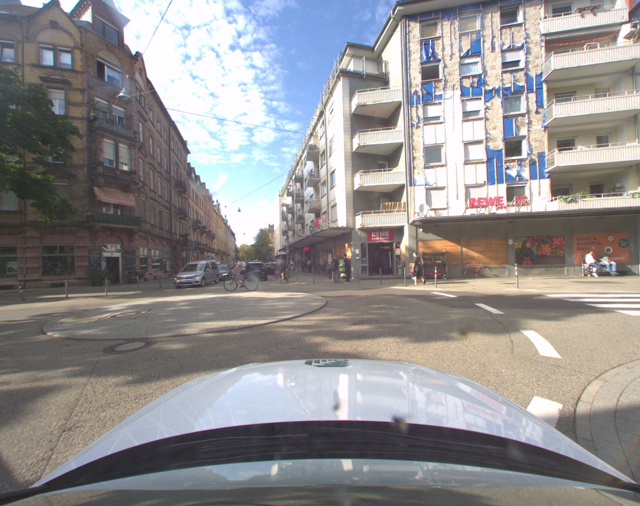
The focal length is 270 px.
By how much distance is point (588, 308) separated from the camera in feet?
23.0

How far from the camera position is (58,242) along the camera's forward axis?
19306 millimetres

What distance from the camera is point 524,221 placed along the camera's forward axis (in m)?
16.2

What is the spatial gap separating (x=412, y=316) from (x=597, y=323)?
3726 mm

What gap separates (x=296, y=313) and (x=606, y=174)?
21674 mm

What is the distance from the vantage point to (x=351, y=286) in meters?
14.7

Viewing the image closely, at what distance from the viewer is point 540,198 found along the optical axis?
16.2m

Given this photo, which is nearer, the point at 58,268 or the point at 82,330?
the point at 82,330

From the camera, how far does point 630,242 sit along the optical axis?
1521 cm

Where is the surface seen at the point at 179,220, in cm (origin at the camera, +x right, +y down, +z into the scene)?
(-1876, -428, 3634)

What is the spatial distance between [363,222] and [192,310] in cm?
1293

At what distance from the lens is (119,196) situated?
831 inches

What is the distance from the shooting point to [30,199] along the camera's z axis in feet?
51.4

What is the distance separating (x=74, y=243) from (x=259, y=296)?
17.8m

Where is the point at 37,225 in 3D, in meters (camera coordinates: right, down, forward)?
(-19.58, -1.86, 18.93)

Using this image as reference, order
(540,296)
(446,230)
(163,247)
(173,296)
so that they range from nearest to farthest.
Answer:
(540,296), (173,296), (446,230), (163,247)

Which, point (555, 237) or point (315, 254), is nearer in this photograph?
point (555, 237)

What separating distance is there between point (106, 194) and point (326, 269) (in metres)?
18.0

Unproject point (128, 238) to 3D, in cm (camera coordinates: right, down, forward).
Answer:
(-1546, -110, 2189)

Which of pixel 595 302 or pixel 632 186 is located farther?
pixel 632 186

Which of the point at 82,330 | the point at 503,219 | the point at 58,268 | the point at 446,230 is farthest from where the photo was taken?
the point at 58,268

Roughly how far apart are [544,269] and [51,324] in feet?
72.9

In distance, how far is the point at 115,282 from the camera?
22.2 metres
